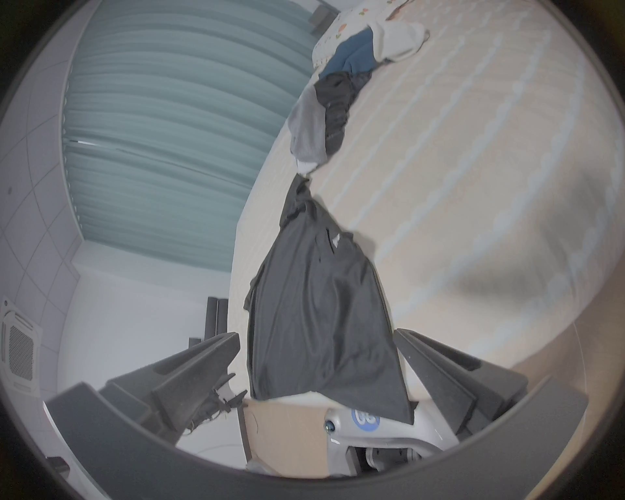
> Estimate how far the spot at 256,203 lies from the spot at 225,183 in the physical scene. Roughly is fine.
around 88 centimeters
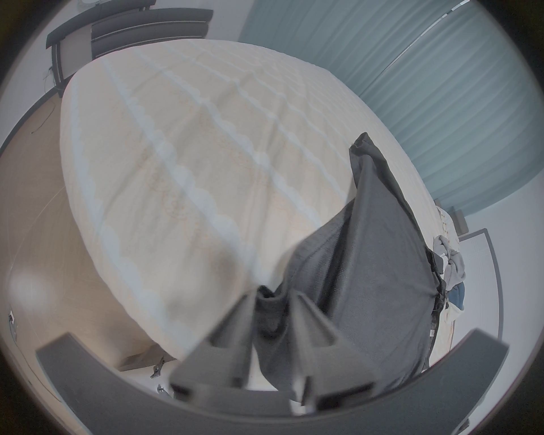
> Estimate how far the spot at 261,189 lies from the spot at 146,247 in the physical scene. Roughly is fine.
around 11 centimeters
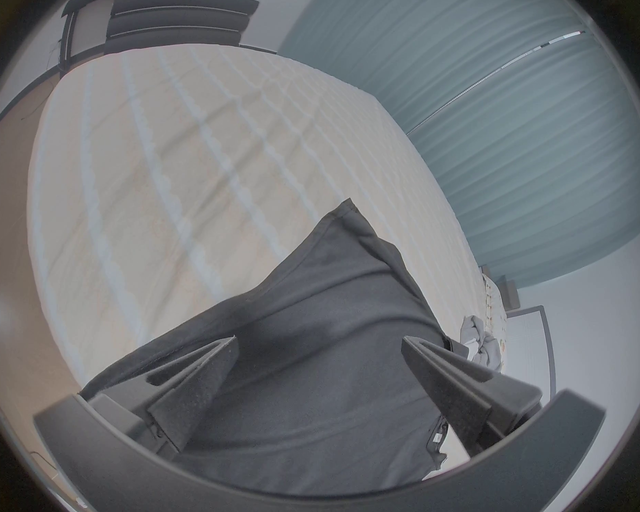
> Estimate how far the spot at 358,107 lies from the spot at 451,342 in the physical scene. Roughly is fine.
around 84 centimeters
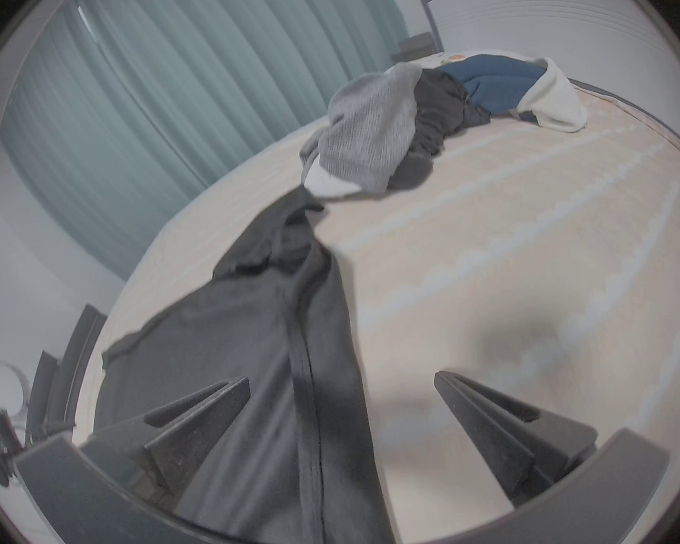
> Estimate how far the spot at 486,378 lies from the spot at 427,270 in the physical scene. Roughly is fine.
around 8 centimeters
